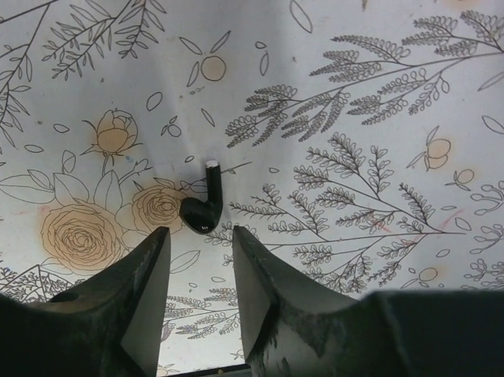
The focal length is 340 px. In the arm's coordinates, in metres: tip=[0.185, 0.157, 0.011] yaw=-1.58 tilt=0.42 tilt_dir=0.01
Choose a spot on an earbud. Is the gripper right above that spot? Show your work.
Earbud: pixel (201, 213)
Going straight down, the gripper lands at: (201, 229)
Offset right in the picture ≈ 0.000 m
Offset up in the picture ≈ 0.008 m
Picture right, in the arm's axes = (cos(yaw), sin(yaw)) = (cos(-1.58), sin(-1.58)) = (-0.009, -1.000)
Picture up, in the arm's axes = (-sin(yaw), cos(yaw)) = (1.000, -0.009)
Move = offset right · picture right + offset up · picture up = 0.000 · (-0.009, -1.000) + 0.008 · (1.000, -0.009) = (0.008, 0.000) m
Target = tip + move = (0.185, 0.157) + (0.008, 0.000) = (0.193, 0.157) m
Length of the move = √(0.008² + 0.000²) = 0.008 m
Lined up (within 0.02 m)? 0.008 < 0.02, so yes
